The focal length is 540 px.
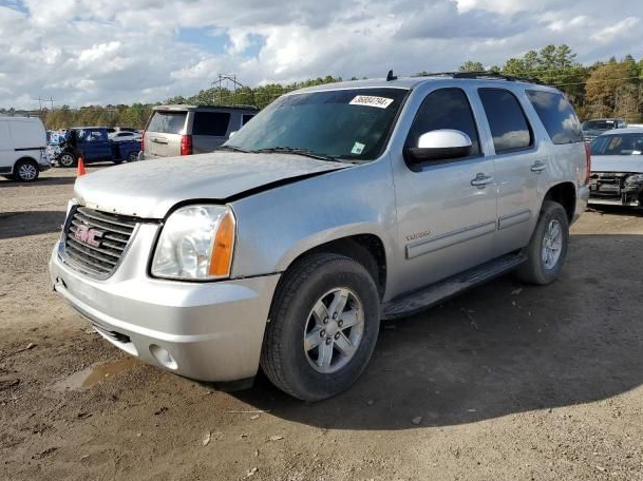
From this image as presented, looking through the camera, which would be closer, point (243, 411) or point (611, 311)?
point (243, 411)

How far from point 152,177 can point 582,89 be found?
78703mm

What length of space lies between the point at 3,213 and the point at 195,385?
29.1 feet

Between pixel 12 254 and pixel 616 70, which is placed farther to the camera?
pixel 616 70

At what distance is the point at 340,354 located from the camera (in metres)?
3.24

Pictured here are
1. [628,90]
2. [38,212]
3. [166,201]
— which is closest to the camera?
[166,201]

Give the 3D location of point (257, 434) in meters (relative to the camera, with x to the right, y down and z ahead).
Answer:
(-0.34, 1.04, 2.91)

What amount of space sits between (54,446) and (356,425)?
1573mm

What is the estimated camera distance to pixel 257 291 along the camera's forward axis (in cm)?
267

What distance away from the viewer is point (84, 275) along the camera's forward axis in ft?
9.82

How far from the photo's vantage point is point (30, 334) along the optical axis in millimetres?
4205

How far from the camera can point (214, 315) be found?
2564mm

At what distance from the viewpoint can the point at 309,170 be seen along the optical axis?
3130 millimetres

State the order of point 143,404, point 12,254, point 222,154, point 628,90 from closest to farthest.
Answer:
point 143,404, point 222,154, point 12,254, point 628,90

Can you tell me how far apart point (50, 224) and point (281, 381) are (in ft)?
24.9

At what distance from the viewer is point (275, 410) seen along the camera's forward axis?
10.3ft

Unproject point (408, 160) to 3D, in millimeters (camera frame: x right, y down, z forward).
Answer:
(565, -521, 3562)

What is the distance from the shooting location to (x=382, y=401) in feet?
10.5

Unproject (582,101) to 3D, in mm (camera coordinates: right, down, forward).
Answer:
(33527, -17850, 70259)

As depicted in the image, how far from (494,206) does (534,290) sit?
4.54 ft

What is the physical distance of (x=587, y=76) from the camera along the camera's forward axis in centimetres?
7095

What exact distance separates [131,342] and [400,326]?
225 cm

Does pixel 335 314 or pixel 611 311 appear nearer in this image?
pixel 335 314
